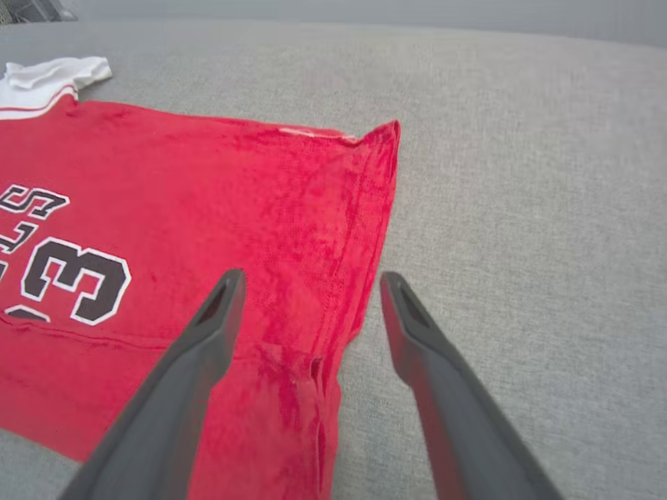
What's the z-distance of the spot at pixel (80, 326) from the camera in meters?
About 0.195 m
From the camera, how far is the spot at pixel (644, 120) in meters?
About 0.258 m
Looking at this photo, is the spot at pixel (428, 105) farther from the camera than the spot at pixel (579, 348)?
Yep
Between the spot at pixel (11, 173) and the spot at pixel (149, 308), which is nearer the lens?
The spot at pixel (149, 308)
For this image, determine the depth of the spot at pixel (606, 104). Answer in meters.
About 0.267 m
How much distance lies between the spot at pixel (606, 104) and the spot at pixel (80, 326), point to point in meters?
About 0.397 m
